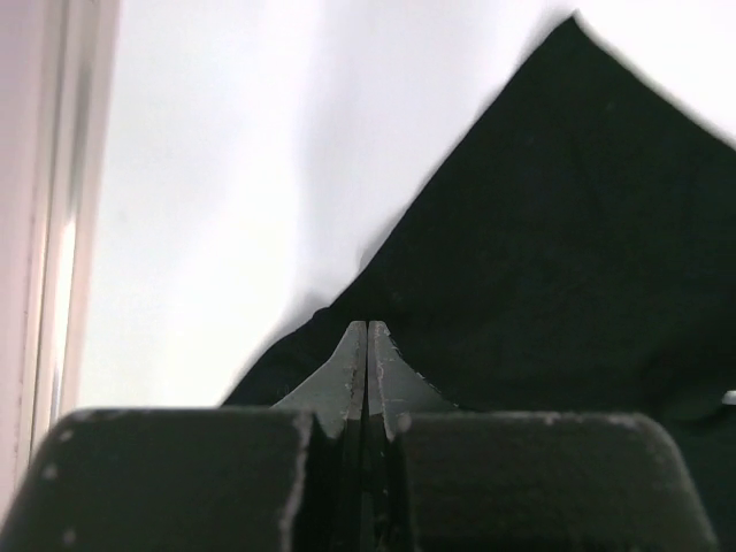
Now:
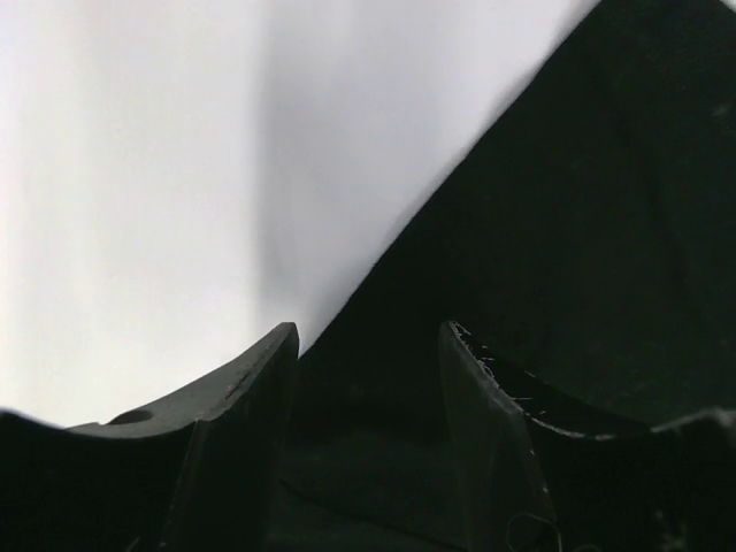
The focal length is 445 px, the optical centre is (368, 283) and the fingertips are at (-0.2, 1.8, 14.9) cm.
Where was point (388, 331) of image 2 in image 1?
[416, 253]
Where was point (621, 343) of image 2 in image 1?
[564, 252]
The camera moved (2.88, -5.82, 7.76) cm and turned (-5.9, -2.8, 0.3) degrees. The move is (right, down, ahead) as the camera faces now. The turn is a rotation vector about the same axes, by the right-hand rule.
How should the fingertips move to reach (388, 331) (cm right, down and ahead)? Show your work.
Match in image 1: (416, 253)
Lens distortion: small
Corrected for the turn = (416, 253) rotated by (5.9, 2.8, -0.3) degrees = (439, 206)
Disparity in y = 206 − 331 = -125 px
Pixels from centre = 206 − 283 = -77 px
Depth = (focal length × move down − pixels from centre × move ahead) / disparity = (445 × (-5.82) − (-77) × 7.76) / (-125) = (-2589.9 − (-597.52)) / (-125) = -1992.38 / (-125) = 15.9 cm
Right of the camera = (x − centre x) × depth / focal length = (388 − 368) × 15.9 / 445 = 0.7 cm
Down from the camera = (y − centre y) × depth / focal length = (331 − 283) × 15.9 / 445 = 1.7 cm
Offset = (right, down, depth) − fingertips = (0.7, 1.7, 15.9) − (-0.2, 1.8, 14.9) = (0.9, -0.1, 1.0) cm
Between the fingers? maybe
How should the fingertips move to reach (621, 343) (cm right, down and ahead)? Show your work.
Match in image 1: (564, 252)
Lens distortion: small
Corrected for the turn = (564, 252) rotated by (5.9, 2.8, -0.3) degrees = (593, 203)
Disparity in y = 203 − 343 = -140 px
Pixels from centre = 203 − 283 = -80 px
Depth = (focal length × move down − pixels from centre × move ahead) / disparity = (445 × (-5.82) − (-80) × 7.76) / (-140) = (-2589.9 − (-620.8)) / (-140) = -1969.1 / (-140) = 14.1 cm
Right of the camera ≈ 8.2 cm
Down from the camera ≈ 1.9 cm
Offset = (right, down, depth) − fingertips = (8.2, 1.9, 14.1) − (-0.2, 1.8, 14.9) = (8.4, 0.1, -0.8) cm
Between the fingers? no
